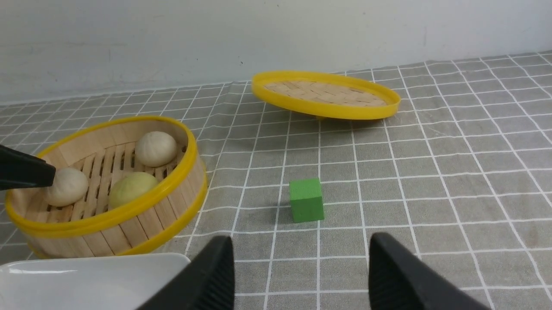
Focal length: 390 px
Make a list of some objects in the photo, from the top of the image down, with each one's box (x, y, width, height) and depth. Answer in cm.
- bamboo steamer basket: [6, 116, 201, 142]; 38.6 cm
- light green bun: [109, 172, 50, 37]; 42.7 cm
- green block: [289, 178, 35, 45]; 41.4 cm
- white plate: [0, 253, 190, 57]; 38.9 cm

